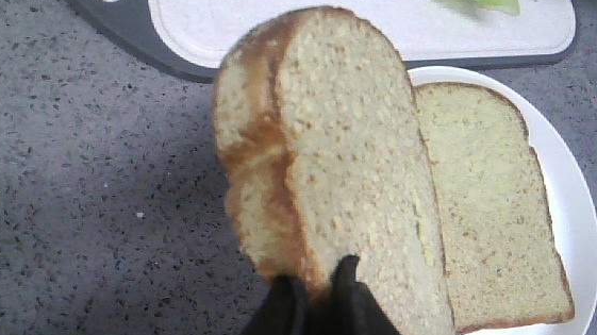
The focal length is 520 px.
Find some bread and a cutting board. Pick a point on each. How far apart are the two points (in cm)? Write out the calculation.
Bread: pixel (508, 281), depth ≈ 28.5 cm
Cutting board: pixel (179, 18), depth ≈ 26.6 cm
Offset across the image ≈ 22.0 cm
Depth offset = 28.5 − 26.6 = 1.9 cm
Total distance = √(offset across the image² + depth offset²) = √(22.0² + 1.9²) = 22.1 cm
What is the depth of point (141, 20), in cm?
25.7
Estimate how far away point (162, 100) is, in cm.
25.7
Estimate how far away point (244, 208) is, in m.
0.119
